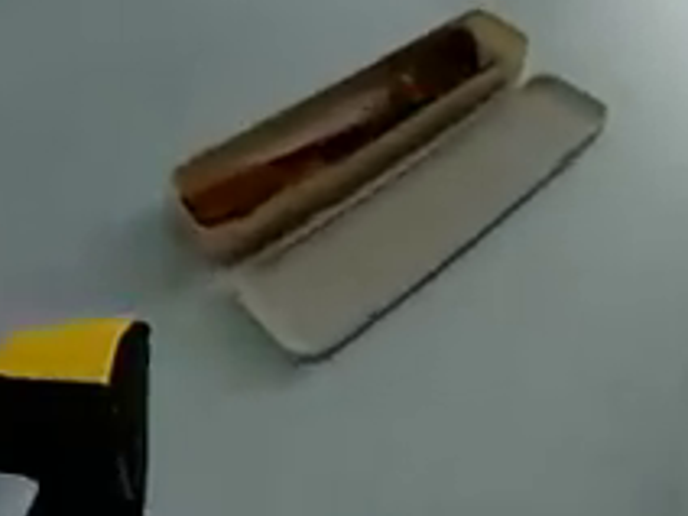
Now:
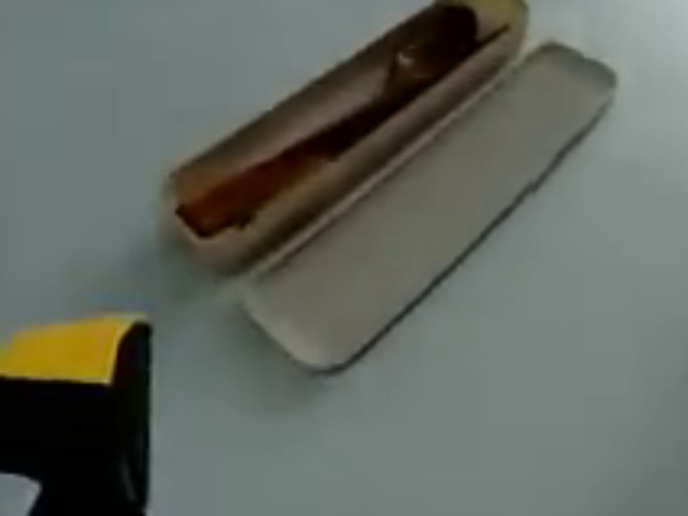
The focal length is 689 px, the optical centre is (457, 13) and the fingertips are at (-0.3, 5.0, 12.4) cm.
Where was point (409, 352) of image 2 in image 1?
[396, 343]
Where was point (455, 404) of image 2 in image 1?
[433, 397]
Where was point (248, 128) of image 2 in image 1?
[254, 130]
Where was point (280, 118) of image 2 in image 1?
[285, 123]
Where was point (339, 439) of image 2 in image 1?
[326, 421]
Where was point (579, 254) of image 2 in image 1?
[565, 266]
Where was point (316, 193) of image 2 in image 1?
[314, 194]
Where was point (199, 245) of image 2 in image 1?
[201, 233]
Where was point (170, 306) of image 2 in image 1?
[166, 291]
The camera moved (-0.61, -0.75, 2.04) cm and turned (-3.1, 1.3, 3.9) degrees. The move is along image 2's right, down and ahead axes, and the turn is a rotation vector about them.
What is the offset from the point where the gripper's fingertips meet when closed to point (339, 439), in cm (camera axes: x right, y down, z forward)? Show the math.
Same point in image 1: (326, 421)
Lens distortion: noticeable, but triangulation still works here
With the camera's turn undone = (326, 421) rotated by (3.1, -1.3, -3.9) degrees = (340, 382)
Shift in y = 382 − 439 = -57 px
Pixels from centre = 382 − 13 = 369 px
Depth = (focal length × move down − pixels from centre × move ahead) ÷ shift = (689 × (-0.75) − 369 × 2.04) ÷ (-57) = (-516.75 − 752.76) ÷ (-57) = -1269.51 ÷ (-57) = 22.3 cm
Right of the camera ≈ -4.5 cm
Down from the camera ≈ 16.2 cm
From the fingertips = (right, down, depth) − fingertips = (-4.5, 16.2, 22.3) − (-0.3, 5.0, 12.4) = (-4.2, 11.2, 9.9) cm
Would the fingertips close on that exact spot? no
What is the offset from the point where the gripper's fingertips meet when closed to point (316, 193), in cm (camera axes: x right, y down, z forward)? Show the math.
Same point in image 1: (314, 194)
Lens distortion: small
With the camera's turn undone = (314, 194) rotated by (3.1, -1.3, -3.9) degrees = (311, 165)
Shift in y = 165 − 193 = -28 px
Pixels from centre = 165 − 13 = 152 px
Depth = (focal length × move down − pixels from centre × move ahead) ÷ shift = (689 × (-0.75) − 152 × 2.04) ÷ (-28) = (-516.75 − 310.08) ÷ (-28) = -826.83 ÷ (-28) = 29.5 cm
Right of the camera ≈ -6.3 cm
Down from the camera ≈ 8.0 cm
From the fingertips = (right, down, depth) − fingertips = (-6.3, 8.0, 29.5) − (-0.3, 5.0, 12.4) = (-6.0, 3.0, 17.1) cm
Would the fingertips close on that exact spot? no
